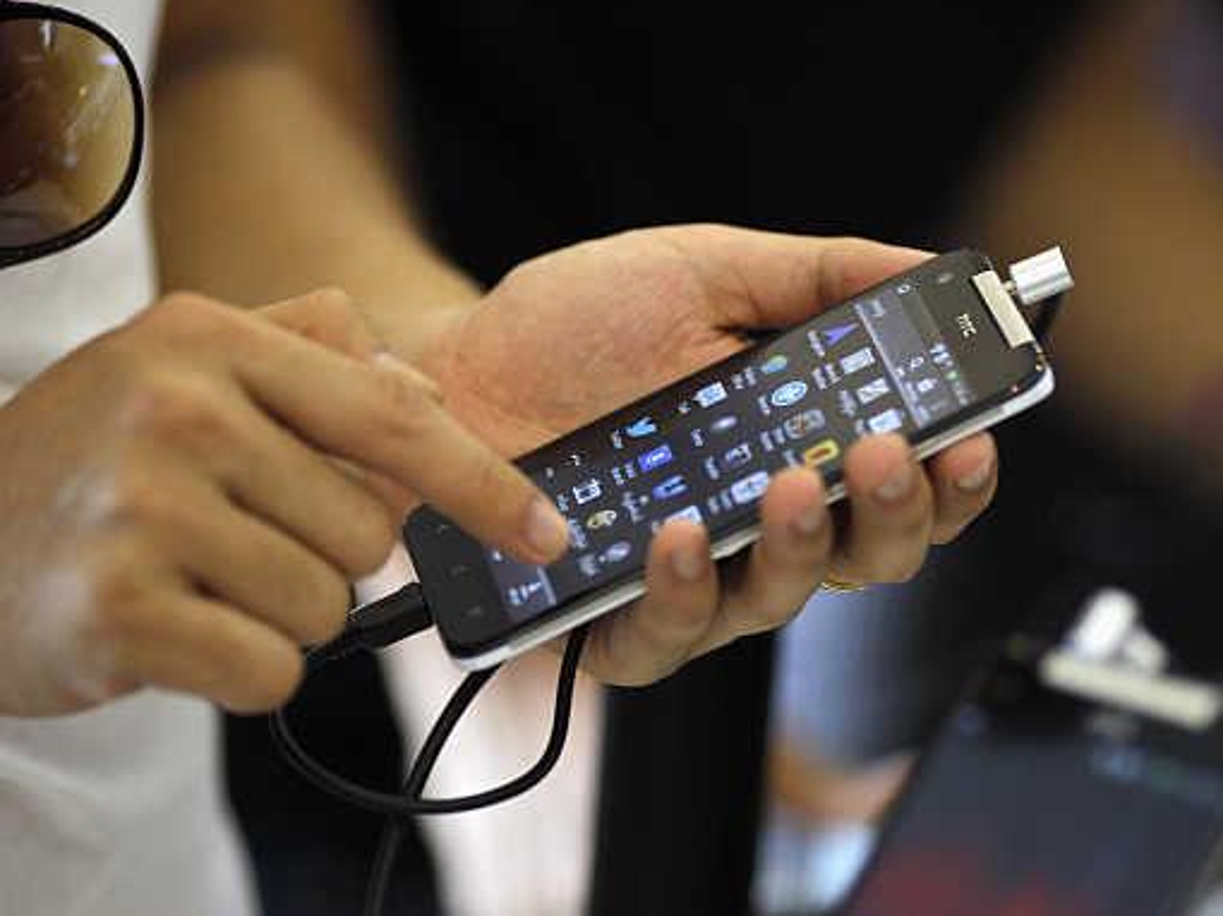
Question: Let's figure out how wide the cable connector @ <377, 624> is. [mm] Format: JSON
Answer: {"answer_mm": 9}

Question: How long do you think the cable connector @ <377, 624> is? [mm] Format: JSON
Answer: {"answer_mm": 26}

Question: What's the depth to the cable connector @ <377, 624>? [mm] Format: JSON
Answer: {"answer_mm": 595}

